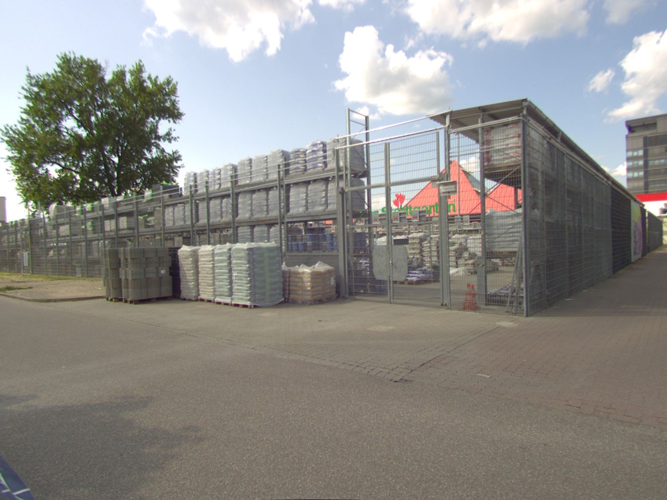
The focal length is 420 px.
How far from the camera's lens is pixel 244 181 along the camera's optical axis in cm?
1556

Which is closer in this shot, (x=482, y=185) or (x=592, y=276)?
(x=482, y=185)

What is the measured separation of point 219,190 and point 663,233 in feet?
282

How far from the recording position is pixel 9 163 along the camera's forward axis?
42229mm

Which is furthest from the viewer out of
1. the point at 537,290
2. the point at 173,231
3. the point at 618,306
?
the point at 173,231

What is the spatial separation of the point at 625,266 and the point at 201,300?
76.0 feet

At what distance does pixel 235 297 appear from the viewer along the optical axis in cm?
1087

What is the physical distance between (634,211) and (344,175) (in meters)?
25.3

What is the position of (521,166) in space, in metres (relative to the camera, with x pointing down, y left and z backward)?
(-1.92, -4.42, -9.97)

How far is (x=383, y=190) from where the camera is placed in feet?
35.8

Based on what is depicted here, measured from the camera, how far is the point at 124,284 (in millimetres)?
12263

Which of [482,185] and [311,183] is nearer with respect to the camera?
[482,185]

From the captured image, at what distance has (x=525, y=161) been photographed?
8.71 m

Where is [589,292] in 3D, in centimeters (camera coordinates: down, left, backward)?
(127, -786, -1313)

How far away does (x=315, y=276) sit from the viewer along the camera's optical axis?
11112 mm

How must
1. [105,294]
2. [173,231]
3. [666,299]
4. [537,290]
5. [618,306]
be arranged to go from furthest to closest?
[173,231] > [105,294] > [666,299] > [618,306] > [537,290]

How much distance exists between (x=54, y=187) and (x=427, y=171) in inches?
1662

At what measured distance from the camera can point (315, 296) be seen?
1115 cm

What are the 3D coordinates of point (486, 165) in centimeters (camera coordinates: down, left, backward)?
(-204, -381, -1054)

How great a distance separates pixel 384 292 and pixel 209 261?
5387 millimetres

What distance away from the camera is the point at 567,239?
11.8m

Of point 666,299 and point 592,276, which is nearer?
point 666,299

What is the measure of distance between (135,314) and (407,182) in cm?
750
